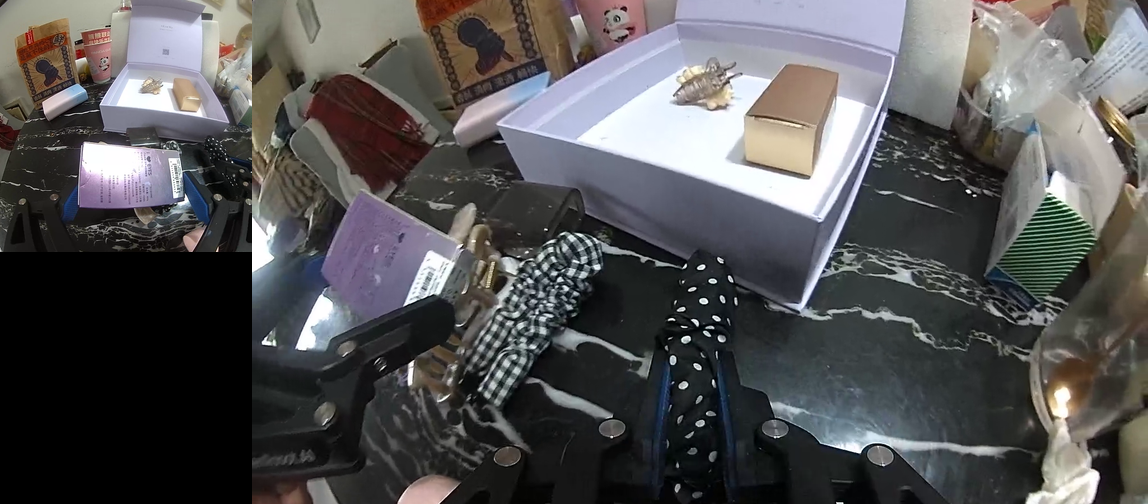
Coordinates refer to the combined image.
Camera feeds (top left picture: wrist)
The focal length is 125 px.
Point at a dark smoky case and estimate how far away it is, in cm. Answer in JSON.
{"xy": [142, 136], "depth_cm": 17.7}
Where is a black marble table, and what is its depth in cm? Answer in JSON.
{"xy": [54, 162], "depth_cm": 18.6}
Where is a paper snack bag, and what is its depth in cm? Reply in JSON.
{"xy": [48, 62], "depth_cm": 21.9}
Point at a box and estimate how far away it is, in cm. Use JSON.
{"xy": [155, 121], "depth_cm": 19.5}
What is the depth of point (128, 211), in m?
0.14
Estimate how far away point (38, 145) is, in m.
0.21
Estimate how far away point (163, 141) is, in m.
0.22
